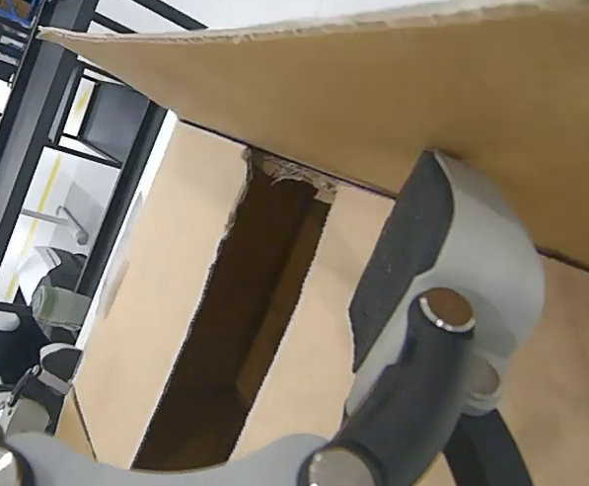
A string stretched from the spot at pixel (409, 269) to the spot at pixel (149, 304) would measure 25 cm.
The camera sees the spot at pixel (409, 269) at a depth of 9 cm.
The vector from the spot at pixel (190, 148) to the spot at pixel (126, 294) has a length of 11 cm.
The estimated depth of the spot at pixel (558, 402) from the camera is 15 cm.
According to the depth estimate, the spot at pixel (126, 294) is 34 cm from the camera.
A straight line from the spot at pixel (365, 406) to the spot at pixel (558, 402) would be 10 cm long.
